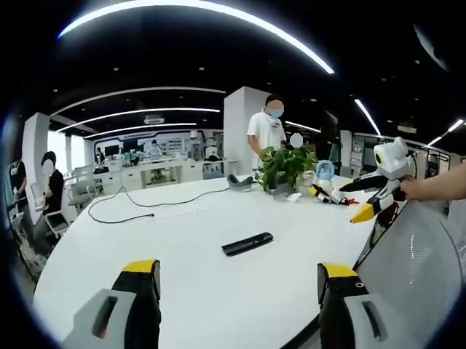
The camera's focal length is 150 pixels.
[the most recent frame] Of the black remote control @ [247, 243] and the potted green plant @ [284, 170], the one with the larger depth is the potted green plant.
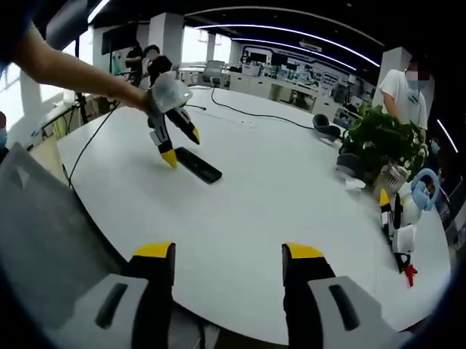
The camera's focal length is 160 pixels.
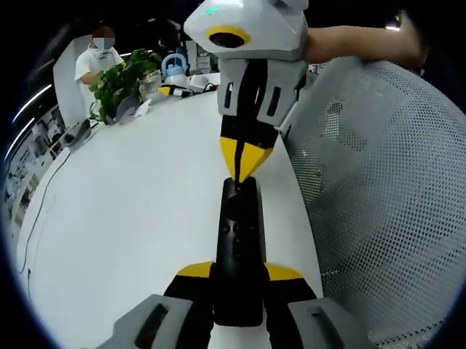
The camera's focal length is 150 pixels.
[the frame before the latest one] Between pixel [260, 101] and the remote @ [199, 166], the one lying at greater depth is pixel [260, 101].
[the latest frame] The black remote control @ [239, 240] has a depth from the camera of 12.3 centimetres.
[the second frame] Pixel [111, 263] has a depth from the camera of 16.8 centimetres.
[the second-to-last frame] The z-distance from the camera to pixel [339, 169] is 44.3 centimetres.
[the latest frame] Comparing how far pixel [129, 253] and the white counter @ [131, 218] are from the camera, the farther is the white counter @ [131, 218].
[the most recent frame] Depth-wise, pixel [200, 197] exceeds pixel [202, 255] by 4.6 centimetres.
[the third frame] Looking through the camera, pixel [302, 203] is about 16.8 centimetres away.
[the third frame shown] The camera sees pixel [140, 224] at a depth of 14.8 centimetres.
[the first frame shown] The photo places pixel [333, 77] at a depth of 194.2 centimetres.
